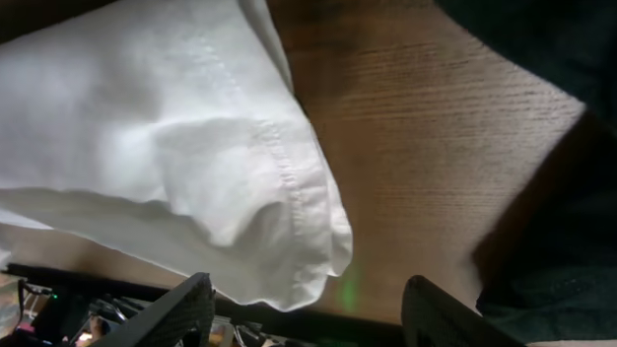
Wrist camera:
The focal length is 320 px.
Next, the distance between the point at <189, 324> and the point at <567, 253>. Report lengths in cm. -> Approximately 13.0 centimetres.
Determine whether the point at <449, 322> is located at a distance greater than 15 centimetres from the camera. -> nope
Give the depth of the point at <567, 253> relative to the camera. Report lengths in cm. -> Roughly 11.6 centimetres.
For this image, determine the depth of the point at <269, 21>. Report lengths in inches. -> It's roughly 3.7 inches from the lens.
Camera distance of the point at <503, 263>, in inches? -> It's roughly 6.8 inches from the lens.
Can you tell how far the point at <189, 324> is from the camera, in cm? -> About 7.9 centimetres.
